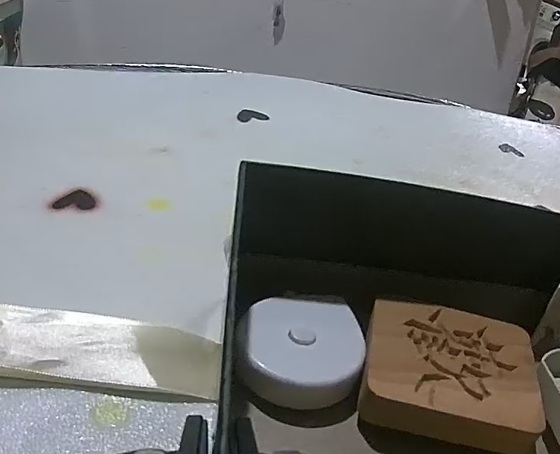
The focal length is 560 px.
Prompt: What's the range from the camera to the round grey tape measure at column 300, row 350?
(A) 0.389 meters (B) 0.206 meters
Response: B

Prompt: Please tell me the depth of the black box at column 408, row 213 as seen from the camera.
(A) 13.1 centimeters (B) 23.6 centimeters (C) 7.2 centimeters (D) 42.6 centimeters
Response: B

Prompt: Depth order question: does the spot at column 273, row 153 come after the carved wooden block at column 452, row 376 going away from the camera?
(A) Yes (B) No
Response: A

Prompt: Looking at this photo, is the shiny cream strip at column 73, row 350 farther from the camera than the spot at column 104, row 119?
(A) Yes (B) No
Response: B

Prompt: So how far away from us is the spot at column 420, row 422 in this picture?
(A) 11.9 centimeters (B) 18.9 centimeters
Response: B

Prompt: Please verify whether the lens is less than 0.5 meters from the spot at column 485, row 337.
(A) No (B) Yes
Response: B

